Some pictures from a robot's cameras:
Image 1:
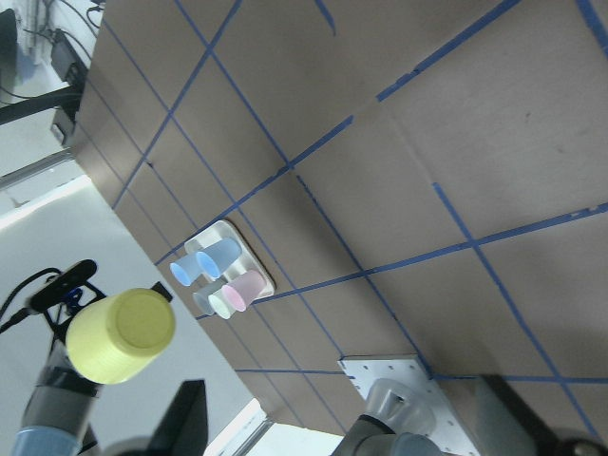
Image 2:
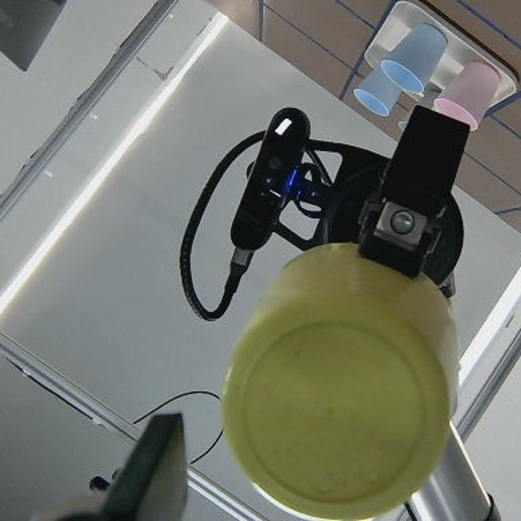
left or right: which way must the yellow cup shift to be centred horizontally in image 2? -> Left.
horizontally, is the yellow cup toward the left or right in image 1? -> Left.
